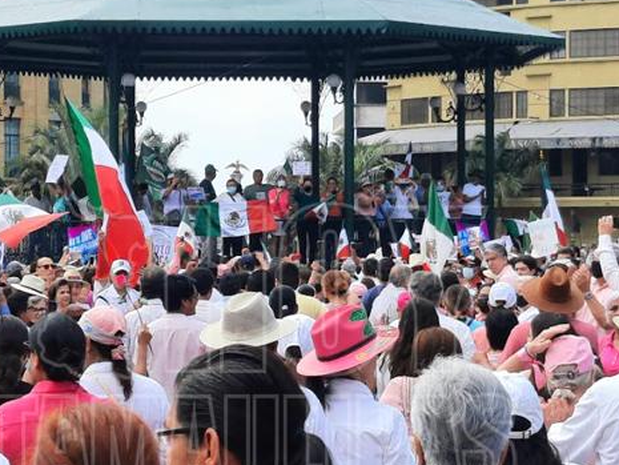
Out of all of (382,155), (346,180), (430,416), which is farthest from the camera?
(382,155)

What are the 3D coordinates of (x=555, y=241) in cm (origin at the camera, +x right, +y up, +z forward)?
(274, -10, 1668)

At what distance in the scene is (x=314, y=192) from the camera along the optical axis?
25.4 meters

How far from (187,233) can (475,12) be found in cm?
1165

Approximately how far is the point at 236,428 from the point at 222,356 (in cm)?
36

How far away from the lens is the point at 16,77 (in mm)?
64675

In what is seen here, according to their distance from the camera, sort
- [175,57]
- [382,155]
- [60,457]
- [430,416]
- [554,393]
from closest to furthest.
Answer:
[60,457]
[430,416]
[554,393]
[175,57]
[382,155]

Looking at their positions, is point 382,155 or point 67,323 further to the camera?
point 382,155

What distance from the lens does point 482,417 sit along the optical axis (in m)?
4.18

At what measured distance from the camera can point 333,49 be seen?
2747 cm

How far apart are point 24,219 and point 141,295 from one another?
10.1 feet

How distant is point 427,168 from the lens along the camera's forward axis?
6777cm

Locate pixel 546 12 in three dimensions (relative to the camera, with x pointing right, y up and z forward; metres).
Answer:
(10.19, 9.44, 64.65)

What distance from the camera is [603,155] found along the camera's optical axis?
2540 inches

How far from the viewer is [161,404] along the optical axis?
6461 mm

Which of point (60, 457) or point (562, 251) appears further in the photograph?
point (562, 251)

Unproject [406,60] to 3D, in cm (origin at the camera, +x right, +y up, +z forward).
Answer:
(188, 332, 2899)

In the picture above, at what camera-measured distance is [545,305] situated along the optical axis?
853 centimetres

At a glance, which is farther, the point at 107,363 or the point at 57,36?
the point at 57,36

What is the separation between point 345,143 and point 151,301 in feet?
46.3

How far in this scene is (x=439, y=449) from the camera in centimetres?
419

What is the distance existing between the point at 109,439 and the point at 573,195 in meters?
62.8

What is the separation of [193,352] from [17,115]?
5944 centimetres
